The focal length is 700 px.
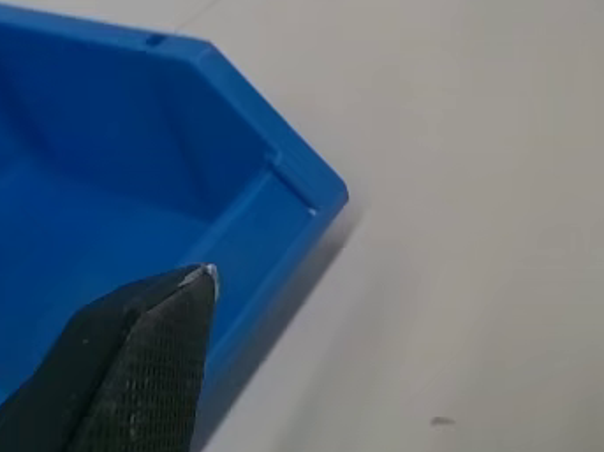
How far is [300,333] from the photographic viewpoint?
0.230 meters

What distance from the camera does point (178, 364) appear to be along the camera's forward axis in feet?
0.291

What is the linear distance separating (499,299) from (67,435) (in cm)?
17.8

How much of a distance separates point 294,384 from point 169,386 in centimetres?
13.6

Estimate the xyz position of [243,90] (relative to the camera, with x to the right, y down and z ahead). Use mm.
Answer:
(-17, -41, 212)

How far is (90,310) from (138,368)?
10 millimetres

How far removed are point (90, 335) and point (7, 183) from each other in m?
0.247

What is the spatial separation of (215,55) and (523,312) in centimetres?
12.3

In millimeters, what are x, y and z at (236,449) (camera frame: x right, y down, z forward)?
(-18, 65, 206)

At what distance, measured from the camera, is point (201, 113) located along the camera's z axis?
220 millimetres

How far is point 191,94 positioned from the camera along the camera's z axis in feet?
0.707

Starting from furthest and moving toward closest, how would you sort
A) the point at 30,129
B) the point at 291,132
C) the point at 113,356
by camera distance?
the point at 30,129
the point at 291,132
the point at 113,356

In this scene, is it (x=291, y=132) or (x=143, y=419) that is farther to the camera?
(x=291, y=132)

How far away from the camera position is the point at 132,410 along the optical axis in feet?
0.243

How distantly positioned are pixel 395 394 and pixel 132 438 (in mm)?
142

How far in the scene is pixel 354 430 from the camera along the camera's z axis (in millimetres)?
201

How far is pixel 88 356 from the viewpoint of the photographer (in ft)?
0.239

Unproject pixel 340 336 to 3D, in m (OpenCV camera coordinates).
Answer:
(0.013, 0.036, 0.225)

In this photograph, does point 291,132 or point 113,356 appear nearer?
point 113,356

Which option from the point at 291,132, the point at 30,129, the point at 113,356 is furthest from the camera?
the point at 30,129

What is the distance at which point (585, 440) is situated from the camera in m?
0.175

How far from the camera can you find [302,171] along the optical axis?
0.216 m
